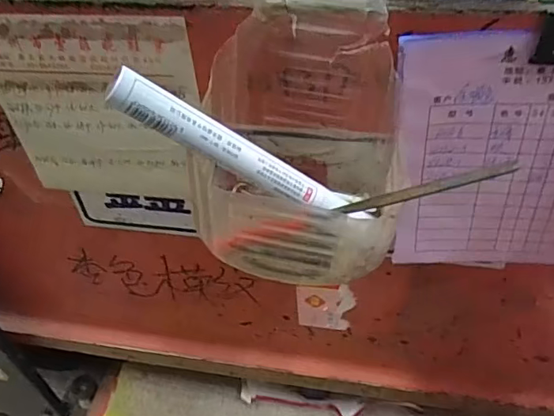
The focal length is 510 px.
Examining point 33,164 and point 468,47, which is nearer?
point 468,47

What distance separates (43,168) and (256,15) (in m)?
0.197

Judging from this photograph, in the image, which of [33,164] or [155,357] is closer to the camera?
[33,164]

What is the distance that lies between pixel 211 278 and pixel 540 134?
25.0 centimetres

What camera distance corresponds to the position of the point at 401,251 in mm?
316

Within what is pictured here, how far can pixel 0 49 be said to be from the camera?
11.14 inches

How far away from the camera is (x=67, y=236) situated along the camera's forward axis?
0.396 m

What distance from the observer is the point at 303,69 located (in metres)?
0.255

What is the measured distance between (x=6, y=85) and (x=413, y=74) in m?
0.233

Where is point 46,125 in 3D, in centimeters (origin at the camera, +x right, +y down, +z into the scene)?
(-14.4, -5.1, 31.4)

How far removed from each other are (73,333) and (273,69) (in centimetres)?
35.0

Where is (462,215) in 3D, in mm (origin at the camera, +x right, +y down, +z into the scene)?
(108, 4, 296)

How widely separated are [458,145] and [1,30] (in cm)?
25.4

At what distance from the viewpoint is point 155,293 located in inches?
16.73

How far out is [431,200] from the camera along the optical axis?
0.294 m

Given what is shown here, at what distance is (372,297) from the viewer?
0.378 metres

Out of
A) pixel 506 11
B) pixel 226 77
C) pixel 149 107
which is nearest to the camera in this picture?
pixel 149 107

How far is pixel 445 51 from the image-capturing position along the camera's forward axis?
0.770 ft

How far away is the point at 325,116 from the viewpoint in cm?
27.3

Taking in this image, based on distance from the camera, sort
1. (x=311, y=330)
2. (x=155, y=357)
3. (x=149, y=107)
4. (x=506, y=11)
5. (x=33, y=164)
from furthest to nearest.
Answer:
(x=155, y=357) > (x=311, y=330) > (x=33, y=164) > (x=506, y=11) > (x=149, y=107)

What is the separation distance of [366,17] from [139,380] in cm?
44.5

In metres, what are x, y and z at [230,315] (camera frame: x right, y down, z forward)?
(-0.039, 0.091, 0.427)

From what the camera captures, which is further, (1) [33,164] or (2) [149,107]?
(1) [33,164]
